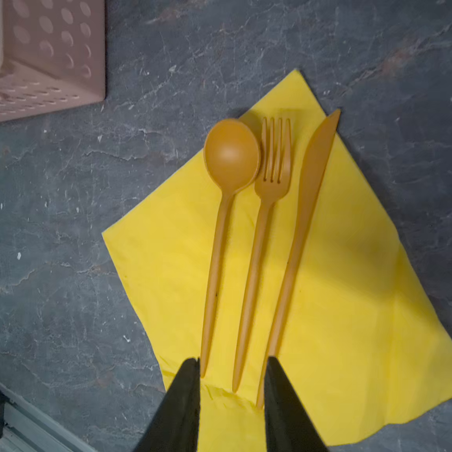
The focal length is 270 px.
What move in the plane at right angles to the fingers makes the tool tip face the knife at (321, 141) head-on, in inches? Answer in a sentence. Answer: I'd say 2.3 in to the right and 2.3 in up.
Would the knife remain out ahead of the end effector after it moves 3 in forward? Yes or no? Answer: Yes
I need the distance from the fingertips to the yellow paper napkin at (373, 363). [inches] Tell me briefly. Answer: My estimate: 4.3 in.
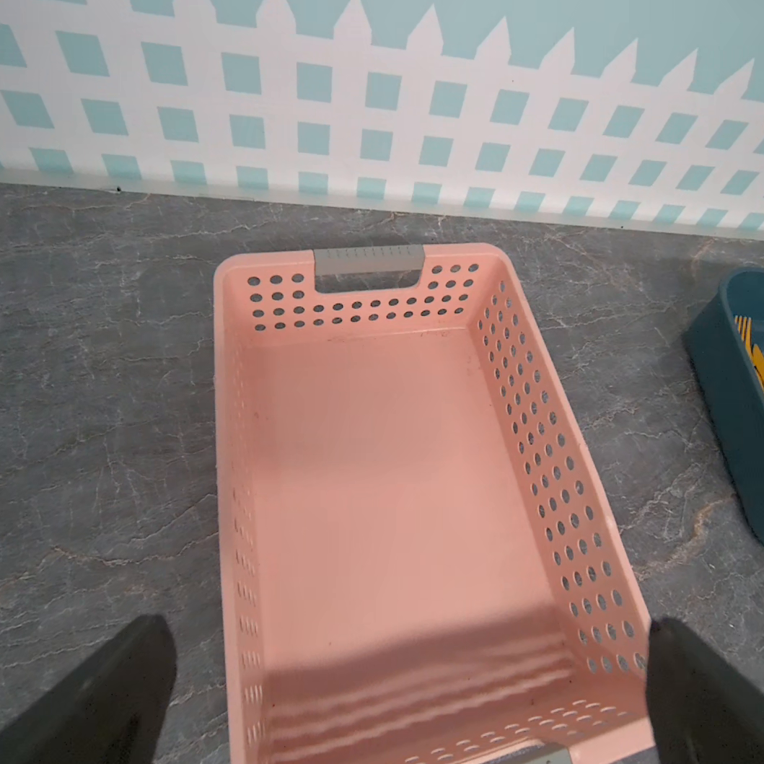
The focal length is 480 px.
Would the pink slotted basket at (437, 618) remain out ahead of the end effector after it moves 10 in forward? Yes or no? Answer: No
